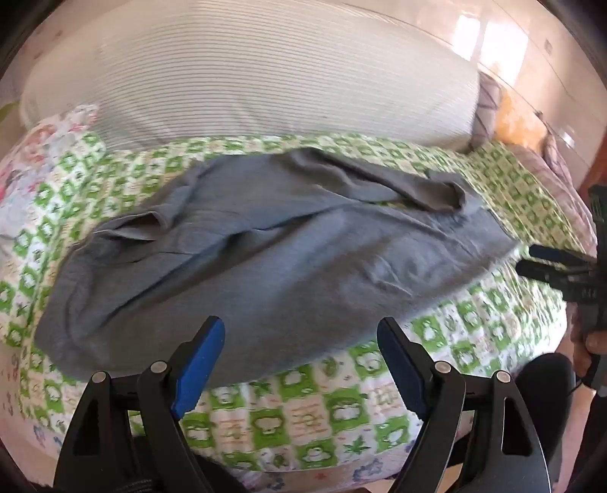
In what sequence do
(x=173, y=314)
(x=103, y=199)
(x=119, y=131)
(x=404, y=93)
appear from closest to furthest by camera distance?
(x=173, y=314), (x=103, y=199), (x=119, y=131), (x=404, y=93)

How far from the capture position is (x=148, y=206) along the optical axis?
0.250 m

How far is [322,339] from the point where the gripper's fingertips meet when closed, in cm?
10.4

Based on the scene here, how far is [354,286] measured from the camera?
0.254 metres

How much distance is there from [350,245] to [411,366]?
0.223m

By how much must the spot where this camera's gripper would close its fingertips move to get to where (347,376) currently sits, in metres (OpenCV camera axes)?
(0.046, 0.082, 0.074)

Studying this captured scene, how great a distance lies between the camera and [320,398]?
19.3 cm

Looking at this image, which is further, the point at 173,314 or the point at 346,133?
the point at 346,133

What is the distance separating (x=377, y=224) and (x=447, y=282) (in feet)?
0.418

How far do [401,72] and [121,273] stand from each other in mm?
753

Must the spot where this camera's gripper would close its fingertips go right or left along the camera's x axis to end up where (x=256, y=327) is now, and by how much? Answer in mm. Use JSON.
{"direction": "left", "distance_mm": 43}

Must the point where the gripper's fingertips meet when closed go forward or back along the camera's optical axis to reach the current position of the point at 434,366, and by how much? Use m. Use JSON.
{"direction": "back", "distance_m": 0.065}

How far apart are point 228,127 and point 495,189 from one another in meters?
0.745

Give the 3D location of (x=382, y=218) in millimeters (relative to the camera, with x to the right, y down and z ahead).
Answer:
(119, -55, 322)

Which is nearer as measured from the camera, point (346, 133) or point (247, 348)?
point (247, 348)

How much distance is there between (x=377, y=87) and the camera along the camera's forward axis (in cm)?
47.6

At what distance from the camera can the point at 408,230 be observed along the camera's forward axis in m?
0.309

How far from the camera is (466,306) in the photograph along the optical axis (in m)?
0.248

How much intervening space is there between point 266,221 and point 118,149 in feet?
1.628

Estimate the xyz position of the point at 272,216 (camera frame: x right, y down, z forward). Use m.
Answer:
(-0.033, -0.048, 0.276)

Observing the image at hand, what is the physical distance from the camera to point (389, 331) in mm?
93

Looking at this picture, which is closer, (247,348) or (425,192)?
(247,348)

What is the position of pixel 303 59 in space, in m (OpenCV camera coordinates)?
(0.007, -0.446, 0.391)

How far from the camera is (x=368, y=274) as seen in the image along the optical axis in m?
0.263

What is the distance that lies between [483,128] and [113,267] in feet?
3.530

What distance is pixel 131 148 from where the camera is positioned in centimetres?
42.4

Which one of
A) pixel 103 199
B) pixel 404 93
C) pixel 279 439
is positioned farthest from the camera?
pixel 404 93
